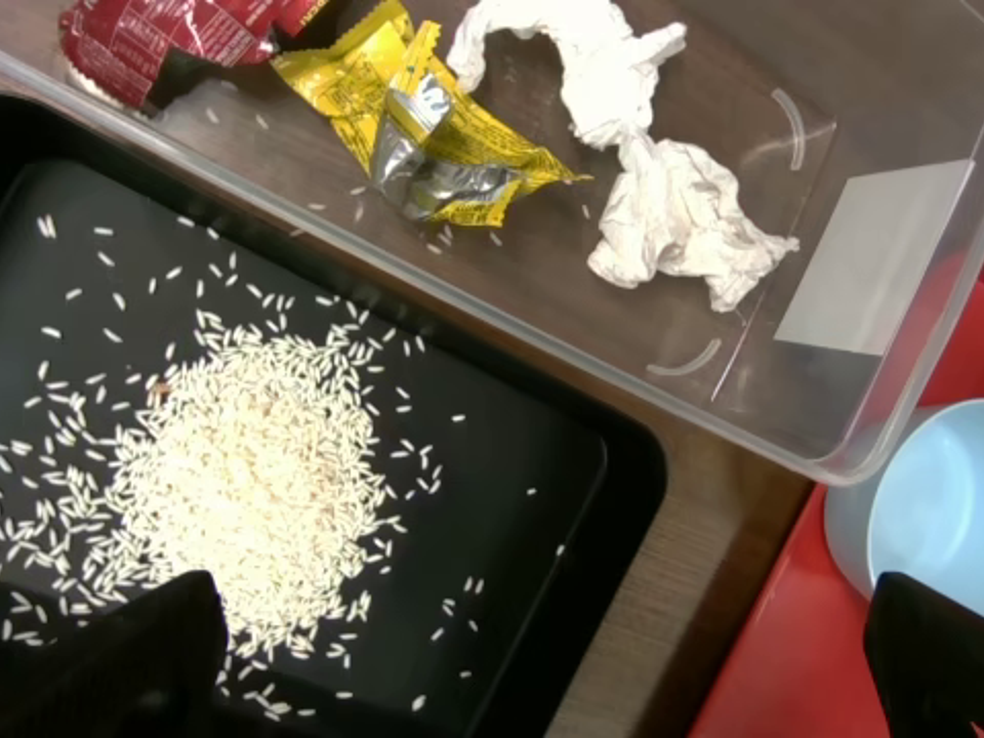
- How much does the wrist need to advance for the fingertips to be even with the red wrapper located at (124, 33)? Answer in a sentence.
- Moving straight along its axis, the tool tip reaches the level of the red wrapper located at (124, 33) after 16.7 cm.
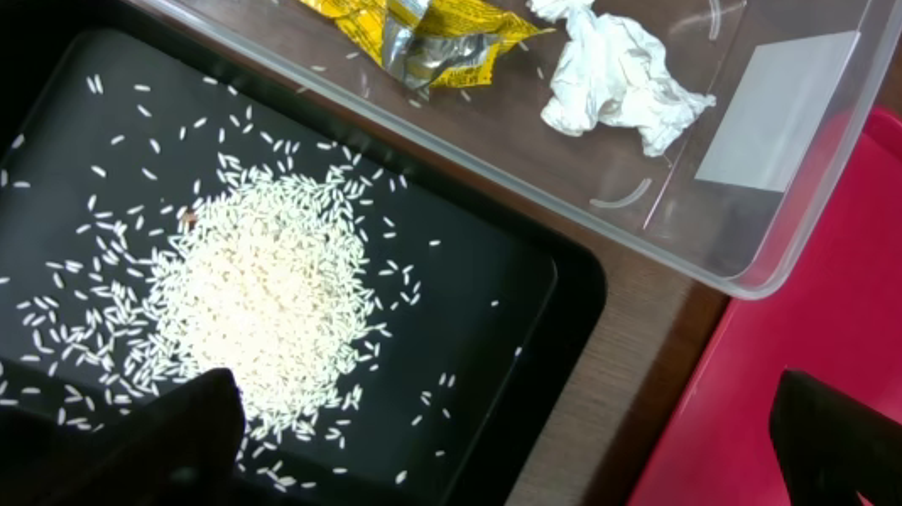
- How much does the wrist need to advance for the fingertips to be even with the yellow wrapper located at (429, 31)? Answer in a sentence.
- Moving straight along its axis, the tool tip reaches the level of the yellow wrapper located at (429, 31) after 17.9 cm.
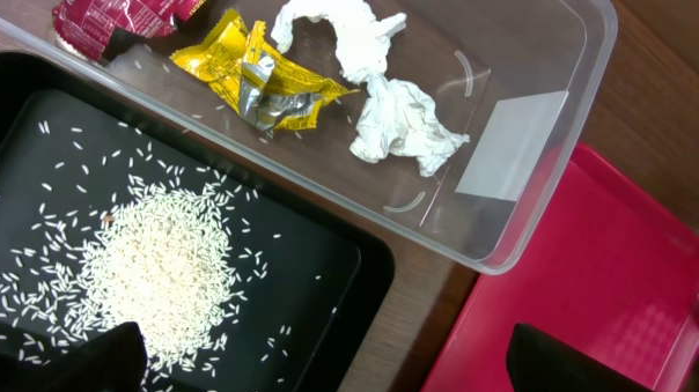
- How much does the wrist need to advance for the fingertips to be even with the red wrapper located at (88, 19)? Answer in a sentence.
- Moving straight along its axis, the tool tip reaches the level of the red wrapper located at (88, 19) after 16.9 cm.
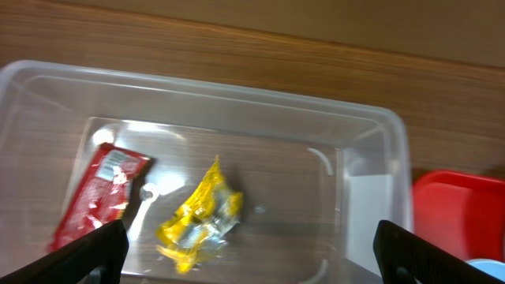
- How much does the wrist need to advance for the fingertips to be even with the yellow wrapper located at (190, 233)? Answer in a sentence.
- Moving straight along its axis, the tool tip reaches the level of the yellow wrapper located at (190, 233) after 10.5 cm.
